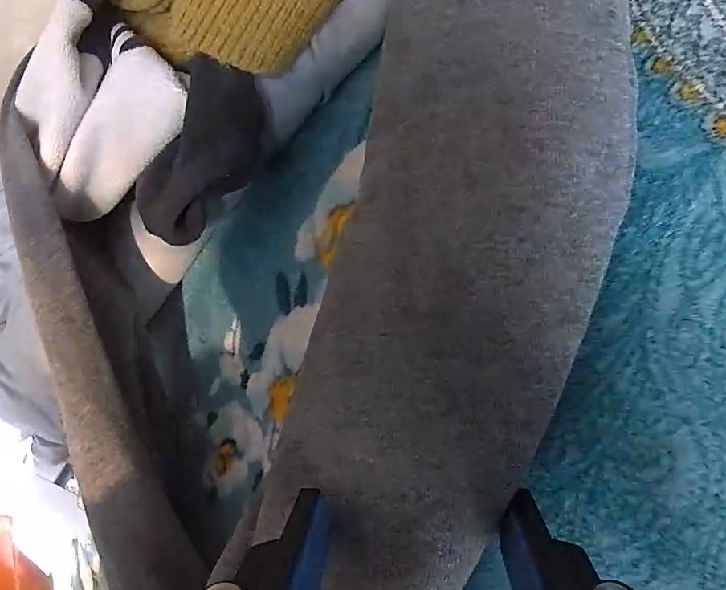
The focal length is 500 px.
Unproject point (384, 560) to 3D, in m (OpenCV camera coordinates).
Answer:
(0.004, 0.063, 0.106)

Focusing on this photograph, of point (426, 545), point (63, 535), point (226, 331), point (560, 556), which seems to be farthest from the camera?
point (63, 535)

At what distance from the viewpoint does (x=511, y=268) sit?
109 millimetres

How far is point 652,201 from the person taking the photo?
106mm

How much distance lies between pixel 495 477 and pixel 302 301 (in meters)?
0.13

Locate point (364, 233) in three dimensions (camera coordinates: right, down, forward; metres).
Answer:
(0.000, -0.016, 0.129)

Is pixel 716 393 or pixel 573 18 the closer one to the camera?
pixel 716 393

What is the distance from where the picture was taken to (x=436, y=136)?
12.4 centimetres

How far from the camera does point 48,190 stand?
214mm

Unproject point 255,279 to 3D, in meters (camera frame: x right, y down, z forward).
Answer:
(-0.056, -0.009, 0.252)

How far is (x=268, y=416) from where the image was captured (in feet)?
0.70

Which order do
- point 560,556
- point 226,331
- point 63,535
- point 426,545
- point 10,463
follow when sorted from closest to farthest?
point 560,556, point 426,545, point 226,331, point 10,463, point 63,535

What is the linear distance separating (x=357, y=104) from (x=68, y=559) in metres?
0.69

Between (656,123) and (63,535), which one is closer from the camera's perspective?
(656,123)

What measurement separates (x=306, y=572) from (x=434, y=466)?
39 mm

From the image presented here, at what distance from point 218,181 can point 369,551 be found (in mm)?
173

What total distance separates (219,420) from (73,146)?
16.5 centimetres

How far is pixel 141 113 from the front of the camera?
20.8cm

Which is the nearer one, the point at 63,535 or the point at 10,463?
the point at 10,463

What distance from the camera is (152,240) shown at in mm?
282

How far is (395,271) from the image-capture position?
0.12 meters

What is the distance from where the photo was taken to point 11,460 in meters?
0.48

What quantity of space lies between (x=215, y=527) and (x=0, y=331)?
347mm
